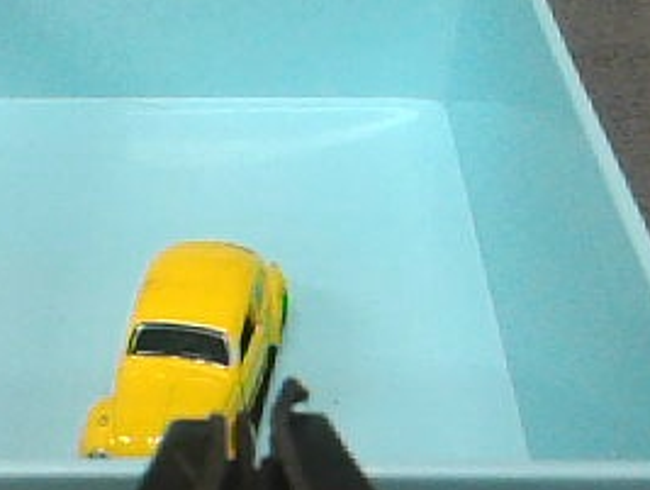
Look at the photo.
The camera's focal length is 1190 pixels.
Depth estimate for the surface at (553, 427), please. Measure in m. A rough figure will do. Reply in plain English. It's 0.33 m away.
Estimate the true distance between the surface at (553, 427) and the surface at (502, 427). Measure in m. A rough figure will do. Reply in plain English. Straight line: 0.04 m.
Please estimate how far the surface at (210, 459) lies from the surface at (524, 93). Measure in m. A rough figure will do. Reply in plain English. 0.29 m or so.
